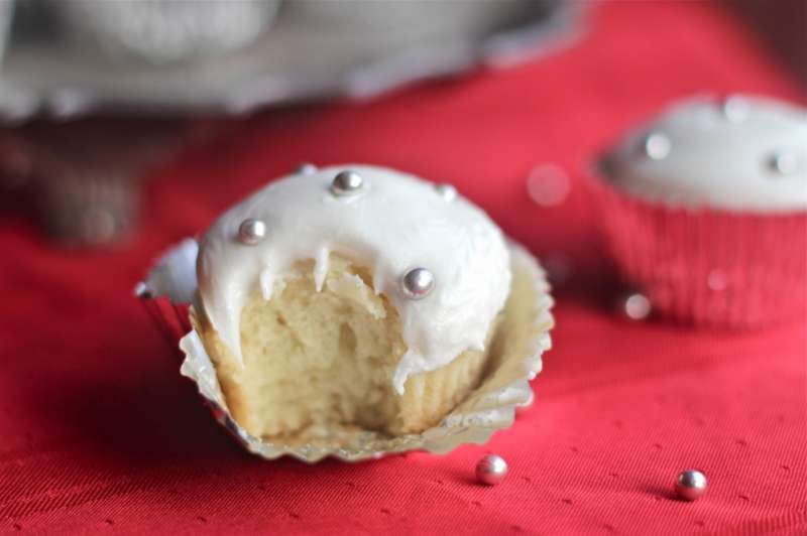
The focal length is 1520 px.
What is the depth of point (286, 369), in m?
0.322
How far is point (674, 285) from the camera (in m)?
0.383
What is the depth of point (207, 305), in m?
0.312
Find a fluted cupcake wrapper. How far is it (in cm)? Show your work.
Pixel: (368, 444)
Opposite edges: (171, 345), (532, 378)
Size in pixels = sqrt((532 - 171)^2 + (378 - 345)^2) = 363 px
Real size ≈ 7.5 cm
Depth = focal length * real size / size in pixels = 1520 * 7.5 / 363 = 31.4 cm
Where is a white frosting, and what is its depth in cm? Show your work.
Pixel: (375, 246)
Opposite edges: (206, 237), (508, 276)
Size in pixels = sqrt((508 - 206)^2 + (276 - 237)^2) = 305 px
Real size ≈ 6.2 cm
Depth = focal length * real size / size in pixels = 1520 * 6.2 / 305 = 30.9 cm
